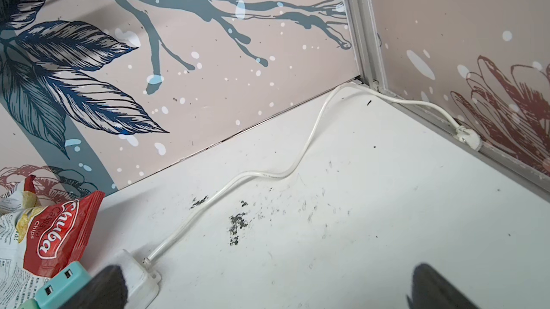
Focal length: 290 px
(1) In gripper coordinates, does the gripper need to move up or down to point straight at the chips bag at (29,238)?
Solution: Down.
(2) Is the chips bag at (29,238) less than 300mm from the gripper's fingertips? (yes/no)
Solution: No.
